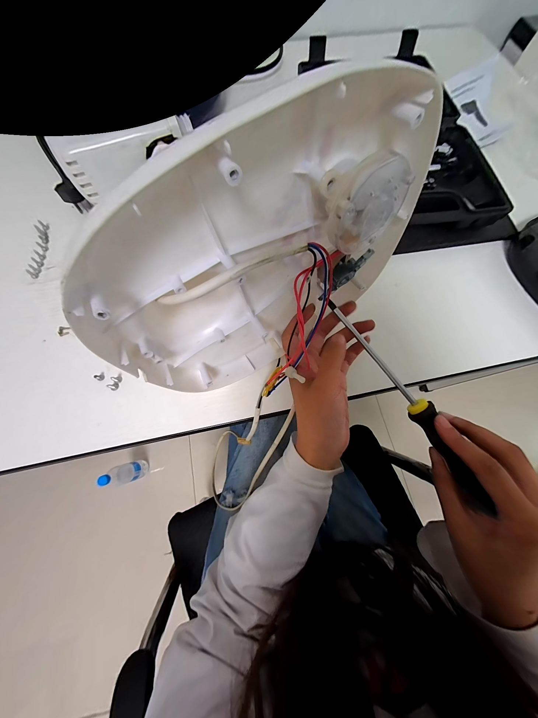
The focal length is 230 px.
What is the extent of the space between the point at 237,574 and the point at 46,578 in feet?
4.89

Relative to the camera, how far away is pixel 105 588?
1237mm

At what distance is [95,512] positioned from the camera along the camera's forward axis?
1329 mm

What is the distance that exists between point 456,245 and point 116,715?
70.2 cm

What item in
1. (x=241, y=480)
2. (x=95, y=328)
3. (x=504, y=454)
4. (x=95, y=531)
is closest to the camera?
(x=95, y=328)

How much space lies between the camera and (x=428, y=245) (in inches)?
11.83

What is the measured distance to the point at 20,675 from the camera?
0.87 meters

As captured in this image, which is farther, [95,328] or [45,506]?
[45,506]

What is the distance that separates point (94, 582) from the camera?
47.53 inches

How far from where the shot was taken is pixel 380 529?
0.38 meters

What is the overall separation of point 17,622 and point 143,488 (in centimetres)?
71.7

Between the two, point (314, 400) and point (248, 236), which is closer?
point (248, 236)

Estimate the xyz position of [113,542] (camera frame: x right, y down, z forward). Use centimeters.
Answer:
(-91.4, 108.1, 136.2)

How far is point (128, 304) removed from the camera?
13.9 cm

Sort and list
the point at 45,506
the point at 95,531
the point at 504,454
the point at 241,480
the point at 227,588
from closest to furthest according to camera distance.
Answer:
the point at 504,454, the point at 227,588, the point at 241,480, the point at 45,506, the point at 95,531

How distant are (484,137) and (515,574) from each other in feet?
1.86

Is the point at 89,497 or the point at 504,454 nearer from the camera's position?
the point at 504,454

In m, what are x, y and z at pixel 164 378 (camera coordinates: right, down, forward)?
(-0.086, 0.016, 0.190)

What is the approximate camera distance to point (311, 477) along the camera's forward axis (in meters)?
0.20

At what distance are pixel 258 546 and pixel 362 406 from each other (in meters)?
0.91

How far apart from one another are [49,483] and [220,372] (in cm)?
151.7

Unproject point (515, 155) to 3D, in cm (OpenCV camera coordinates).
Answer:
(38.2, -31.6, 35.9)

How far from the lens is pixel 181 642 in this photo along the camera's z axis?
20.6cm
